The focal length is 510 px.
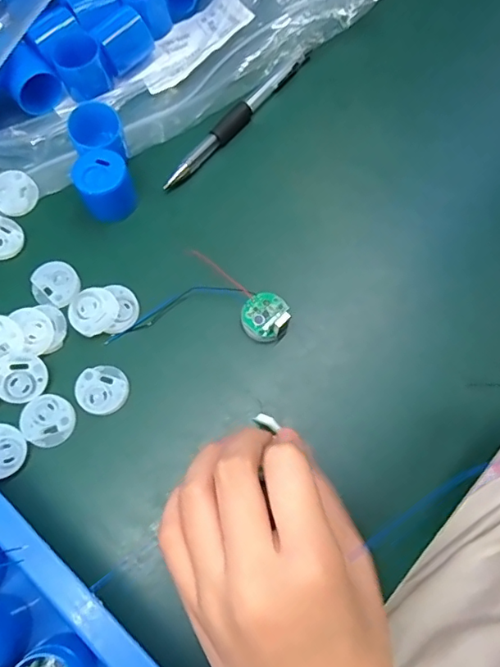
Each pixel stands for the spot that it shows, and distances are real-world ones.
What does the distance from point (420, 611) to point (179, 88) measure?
1.373 feet

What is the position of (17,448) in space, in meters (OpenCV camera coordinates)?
(-0.116, 0.058, 0.257)

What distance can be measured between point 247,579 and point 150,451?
101 millimetres

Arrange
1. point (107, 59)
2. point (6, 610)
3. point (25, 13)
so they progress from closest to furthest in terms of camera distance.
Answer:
1. point (6, 610)
2. point (25, 13)
3. point (107, 59)

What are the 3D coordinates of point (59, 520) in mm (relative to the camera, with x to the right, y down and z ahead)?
(-93, 92, 252)

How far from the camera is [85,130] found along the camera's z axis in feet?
0.96

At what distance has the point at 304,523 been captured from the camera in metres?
0.18

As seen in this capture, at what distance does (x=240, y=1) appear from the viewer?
0.33 metres

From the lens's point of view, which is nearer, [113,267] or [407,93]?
[113,267]

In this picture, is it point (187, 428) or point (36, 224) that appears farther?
point (36, 224)

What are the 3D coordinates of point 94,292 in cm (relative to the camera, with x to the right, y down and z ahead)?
(-8.4, -2.2, 27.7)

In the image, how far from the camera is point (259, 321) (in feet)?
0.89

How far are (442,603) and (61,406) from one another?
1.080ft

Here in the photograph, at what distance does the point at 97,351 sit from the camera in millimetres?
276

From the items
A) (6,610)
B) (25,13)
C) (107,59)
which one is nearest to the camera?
(6,610)

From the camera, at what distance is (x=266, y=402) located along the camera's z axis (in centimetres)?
26.5

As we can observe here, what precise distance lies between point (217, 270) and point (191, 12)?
19.2 cm

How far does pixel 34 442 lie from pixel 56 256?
10.6cm

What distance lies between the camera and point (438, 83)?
34.1 cm

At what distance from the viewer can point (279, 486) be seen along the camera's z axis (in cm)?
19.2

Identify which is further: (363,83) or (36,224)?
(363,83)

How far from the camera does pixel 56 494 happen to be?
0.837 feet

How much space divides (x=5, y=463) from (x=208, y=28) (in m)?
0.29
